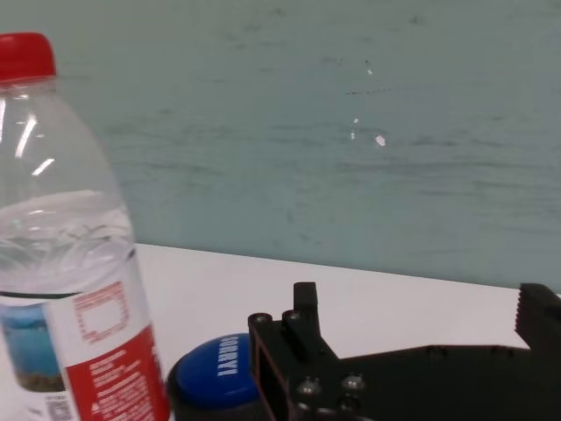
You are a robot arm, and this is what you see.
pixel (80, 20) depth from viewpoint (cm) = 60
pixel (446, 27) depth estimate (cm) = 40
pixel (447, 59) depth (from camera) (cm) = 40
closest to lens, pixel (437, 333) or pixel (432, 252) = pixel (437, 333)
